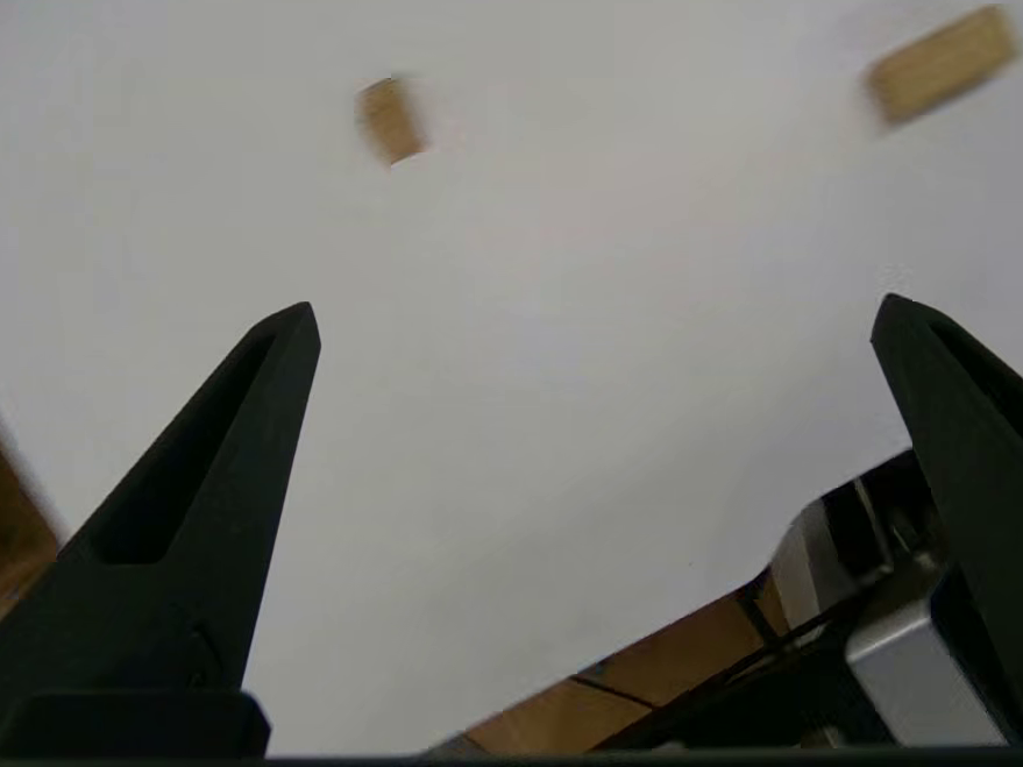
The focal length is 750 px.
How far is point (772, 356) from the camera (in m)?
0.42
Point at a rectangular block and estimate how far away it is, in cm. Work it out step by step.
Pixel: (951, 61)
Edges: (929, 34), (958, 93)
Span in the image = √((958 − 929)² + (93 − 34)²) = 66 px
Physical span ≈ 3.2 cm
Depth = focal length × physical span ÷ span in the image = 750 × 3.2 ÷ 66 = 36.4 cm
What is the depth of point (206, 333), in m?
0.48
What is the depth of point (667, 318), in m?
0.43
